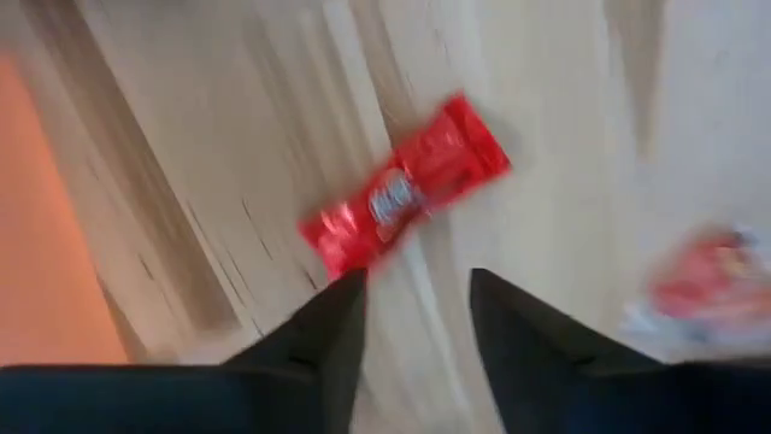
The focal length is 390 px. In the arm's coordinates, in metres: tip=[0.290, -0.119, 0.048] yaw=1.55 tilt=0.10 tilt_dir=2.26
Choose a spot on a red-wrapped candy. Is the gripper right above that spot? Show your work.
Red-wrapped candy: at (404, 198)
Where the gripper would land: (403, 229)
Offset right in the image ≈ 0.000 m
Offset up in the image ≈ 0.013 m
Image right, in the arm's axes = (cos(yaw), sin(yaw)) = (cos(1.55), sin(1.55)) = (0.021, 1.000)
Image up, in the arm's axes = (-sin(yaw), cos(yaw)) = (-1.000, 0.021)
Move = offset right × image right + offset up × image up = 0.000 × (0.021, 1.000) + 0.013 × (-1.000, 0.021) = (-0.013, 0.000) m
New position = tip + move = (0.290, -0.119) + (-0.013, 0.000) = (0.277, -0.119) m
Length of the move = √((-0.013)² + 0.000²) = 0.013 m
Lined up (within 0.02 m)? 0.013 < 0.02, so yes
